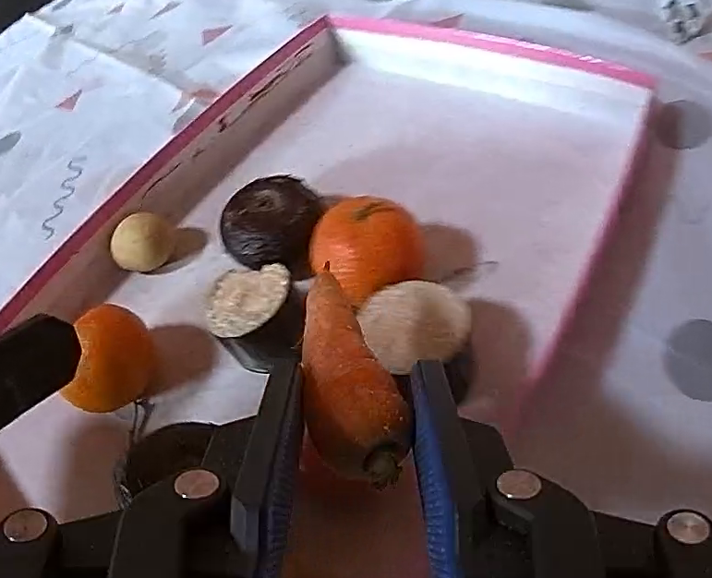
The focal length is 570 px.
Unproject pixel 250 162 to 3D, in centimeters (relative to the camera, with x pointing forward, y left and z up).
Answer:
(27.3, 5.2, 6.2)

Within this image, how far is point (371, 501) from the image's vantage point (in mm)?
166

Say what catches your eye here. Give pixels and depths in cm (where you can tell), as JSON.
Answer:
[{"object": "carrot", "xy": [350, 383], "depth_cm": 11.6}, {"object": "tray", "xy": [581, 259]}]

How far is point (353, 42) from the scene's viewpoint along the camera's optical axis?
298 mm

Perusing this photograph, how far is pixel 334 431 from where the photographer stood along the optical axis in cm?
11.1

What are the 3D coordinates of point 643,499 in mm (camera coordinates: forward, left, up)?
(148, -86, -66)

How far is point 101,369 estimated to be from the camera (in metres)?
0.18

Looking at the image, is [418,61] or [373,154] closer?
[373,154]

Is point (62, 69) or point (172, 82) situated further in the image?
point (62, 69)

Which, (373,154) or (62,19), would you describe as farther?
(62,19)

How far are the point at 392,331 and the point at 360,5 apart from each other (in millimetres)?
281

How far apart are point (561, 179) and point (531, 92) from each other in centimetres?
5.6

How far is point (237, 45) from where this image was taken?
1.180 feet

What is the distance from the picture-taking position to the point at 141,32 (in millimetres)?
430

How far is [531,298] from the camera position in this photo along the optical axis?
0.20 metres

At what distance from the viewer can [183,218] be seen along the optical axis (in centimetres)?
25.9

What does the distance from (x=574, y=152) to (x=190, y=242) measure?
17.5 centimetres

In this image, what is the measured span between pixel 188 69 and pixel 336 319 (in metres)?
0.29
